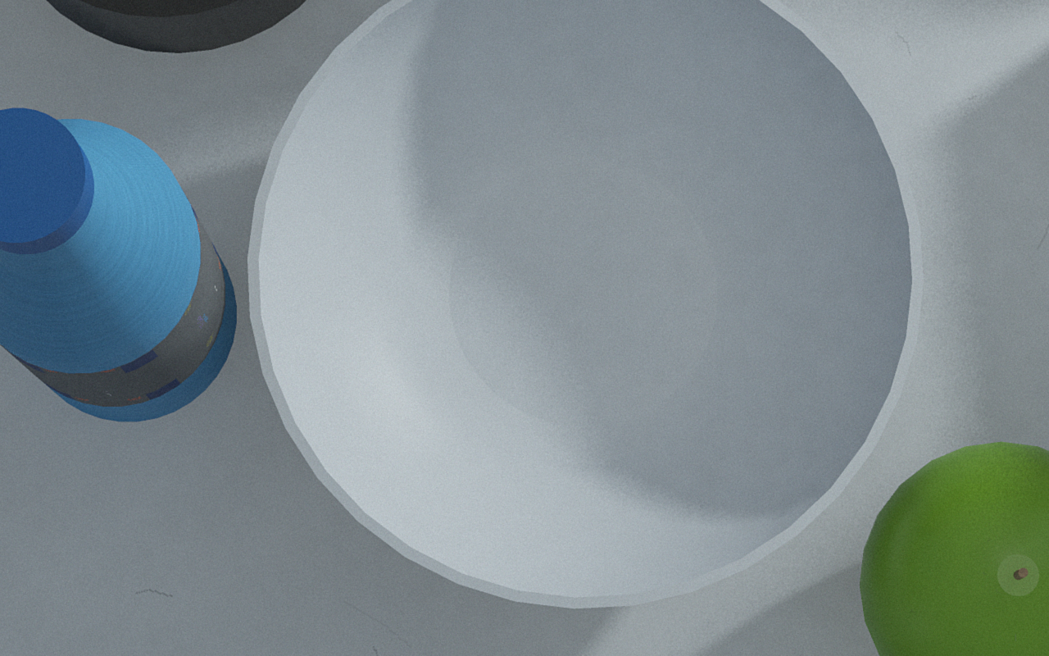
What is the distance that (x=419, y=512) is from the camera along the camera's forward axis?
3.336 ft

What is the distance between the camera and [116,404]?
100.5 cm

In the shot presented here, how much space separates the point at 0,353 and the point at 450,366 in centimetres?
12.6

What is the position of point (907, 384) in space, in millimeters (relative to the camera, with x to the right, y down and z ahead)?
(107, 16, 1050)

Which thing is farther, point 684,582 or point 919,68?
point 919,68

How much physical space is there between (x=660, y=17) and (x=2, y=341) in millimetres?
224

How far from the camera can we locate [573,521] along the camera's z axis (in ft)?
3.38

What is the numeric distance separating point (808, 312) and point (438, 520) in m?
0.12

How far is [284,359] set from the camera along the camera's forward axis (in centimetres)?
101.2

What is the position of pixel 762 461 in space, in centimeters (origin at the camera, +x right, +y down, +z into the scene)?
(6.5, 3.6, 102.8)

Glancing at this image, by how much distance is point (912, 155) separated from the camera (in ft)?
3.47

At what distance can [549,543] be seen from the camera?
3.354ft

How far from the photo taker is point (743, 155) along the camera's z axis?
3.438 ft

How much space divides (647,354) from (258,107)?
130 mm

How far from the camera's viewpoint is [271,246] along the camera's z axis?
3.327 ft

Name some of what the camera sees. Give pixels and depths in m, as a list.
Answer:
- bottle (106, 271): 0.882 m
